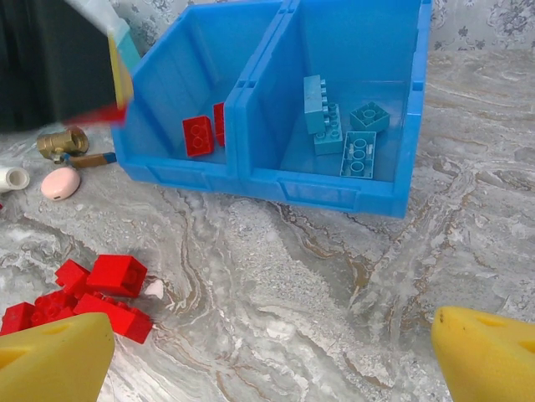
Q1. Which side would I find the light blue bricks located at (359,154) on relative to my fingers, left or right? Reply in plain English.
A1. Right, that's it.

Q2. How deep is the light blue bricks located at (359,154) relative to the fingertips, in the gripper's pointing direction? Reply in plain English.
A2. Roughly 10.4 in.

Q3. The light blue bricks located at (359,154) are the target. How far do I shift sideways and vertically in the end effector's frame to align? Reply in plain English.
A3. Move the gripper 3.8 in right and 1.2 in down.

